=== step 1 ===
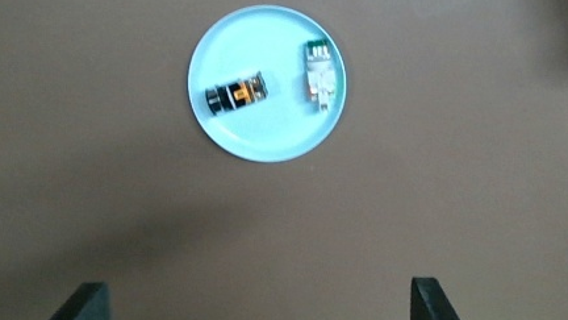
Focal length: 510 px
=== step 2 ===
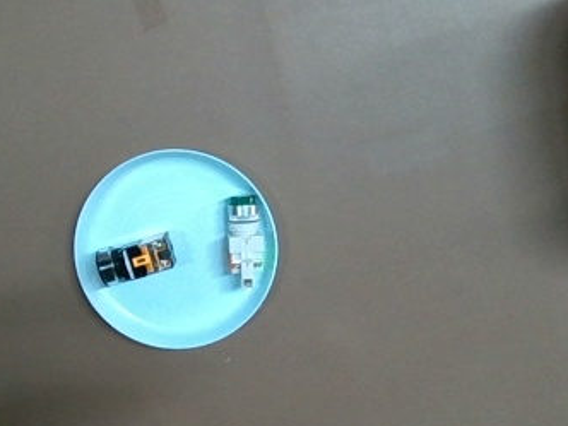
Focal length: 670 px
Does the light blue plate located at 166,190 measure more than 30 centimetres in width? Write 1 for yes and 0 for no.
0
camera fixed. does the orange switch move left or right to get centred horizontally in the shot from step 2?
right
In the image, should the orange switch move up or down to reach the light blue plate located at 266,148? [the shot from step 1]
down
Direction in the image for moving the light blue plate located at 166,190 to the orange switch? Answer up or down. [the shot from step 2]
down
